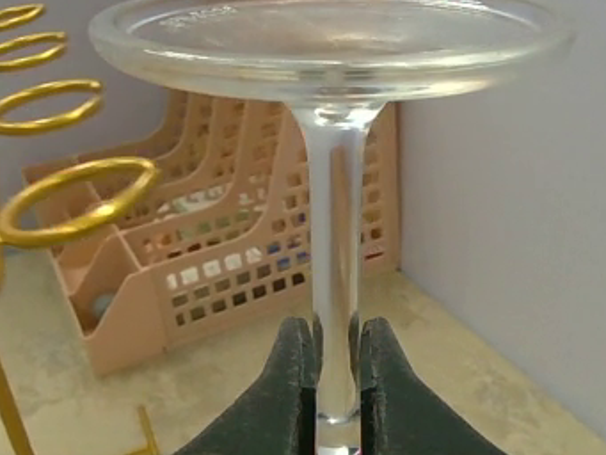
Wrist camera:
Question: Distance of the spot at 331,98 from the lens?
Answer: About 10.4 cm.

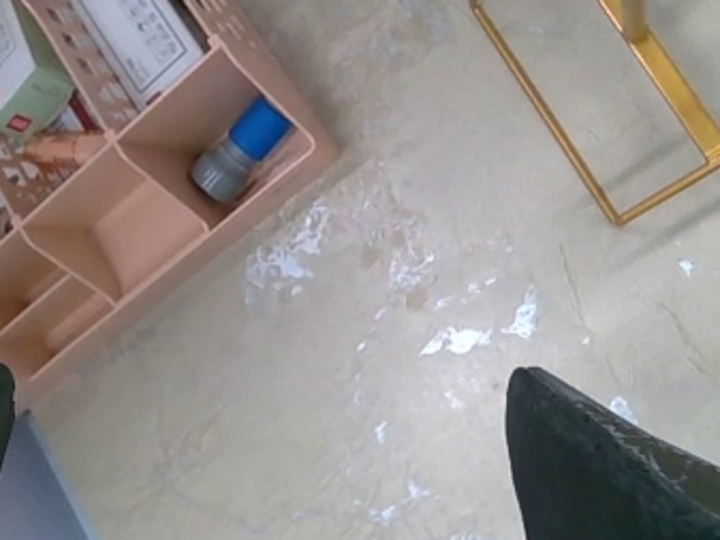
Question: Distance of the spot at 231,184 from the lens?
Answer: About 49.6 cm.

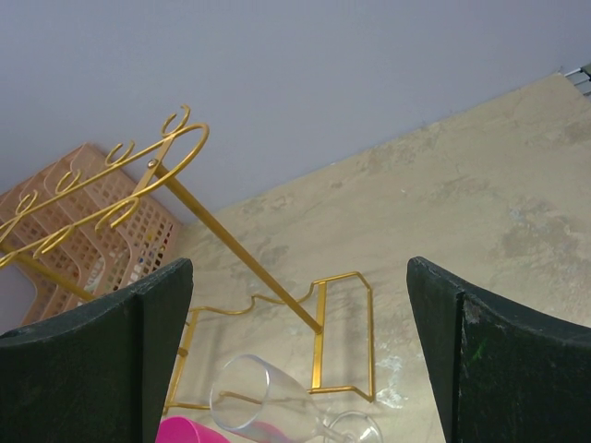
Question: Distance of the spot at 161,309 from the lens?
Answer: About 11.7 cm.

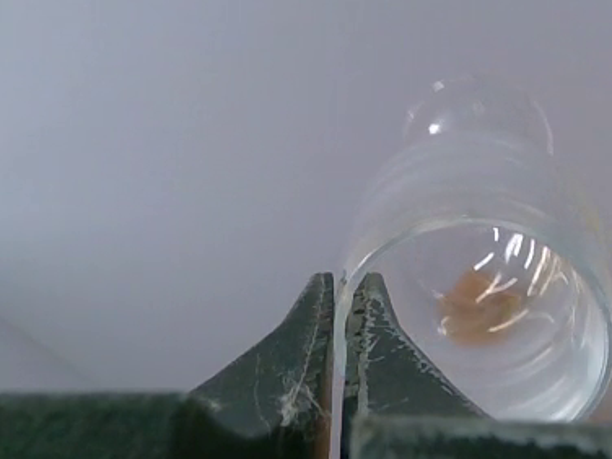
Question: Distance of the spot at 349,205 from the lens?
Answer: About 77.3 cm.

